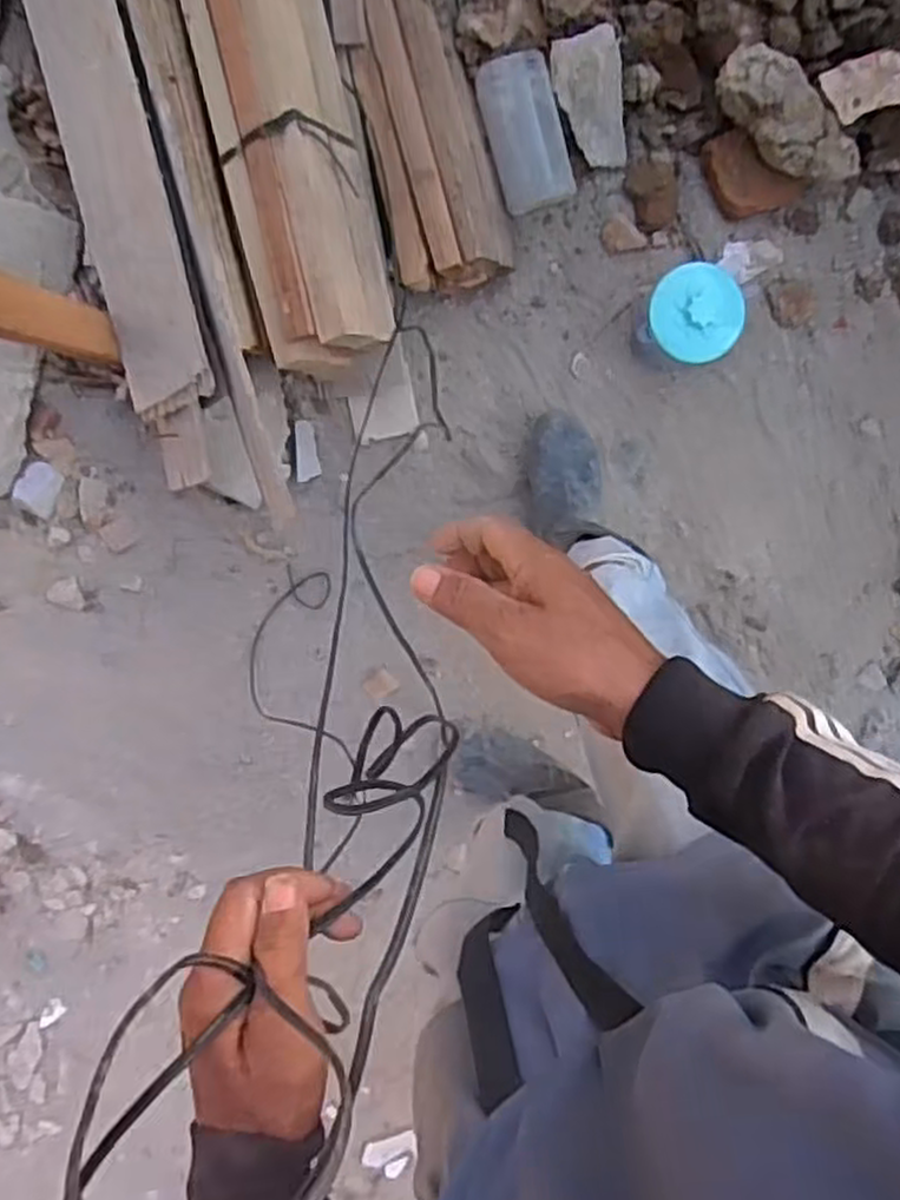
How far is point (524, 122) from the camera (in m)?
1.11
